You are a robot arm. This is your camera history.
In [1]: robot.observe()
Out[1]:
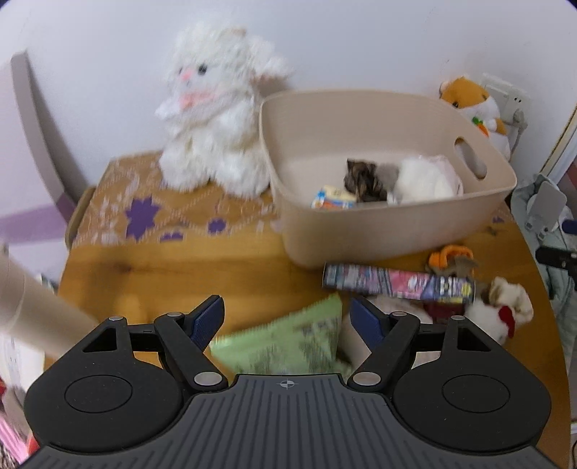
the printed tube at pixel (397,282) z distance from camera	27.9 centimeters
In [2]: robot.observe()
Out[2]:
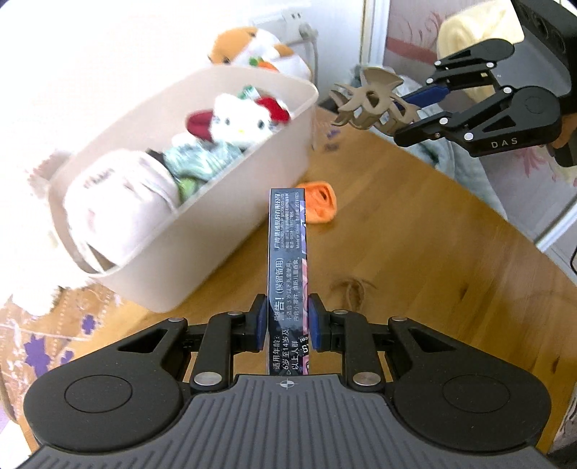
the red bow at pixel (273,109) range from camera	23.8 centimeters
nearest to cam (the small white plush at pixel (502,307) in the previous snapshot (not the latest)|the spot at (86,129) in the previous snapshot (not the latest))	the small white plush at pixel (502,307) in the previous snapshot (not the latest)
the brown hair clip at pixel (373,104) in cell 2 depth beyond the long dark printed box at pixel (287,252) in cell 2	6.0 centimeters
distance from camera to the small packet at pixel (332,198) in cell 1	37.4 centimeters
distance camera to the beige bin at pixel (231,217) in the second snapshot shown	24.9 centimeters
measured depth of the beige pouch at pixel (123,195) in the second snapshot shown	15.9 centimeters
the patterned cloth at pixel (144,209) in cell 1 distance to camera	38.3 centimeters
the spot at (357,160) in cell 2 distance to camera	41.4 centimeters
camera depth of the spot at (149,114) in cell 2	30.3 centimeters
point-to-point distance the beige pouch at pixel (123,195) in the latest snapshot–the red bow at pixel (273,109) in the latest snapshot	15.8 centimeters
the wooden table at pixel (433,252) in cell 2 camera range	31.8 centimeters
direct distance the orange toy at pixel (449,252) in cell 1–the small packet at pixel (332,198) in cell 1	18.1 centimeters
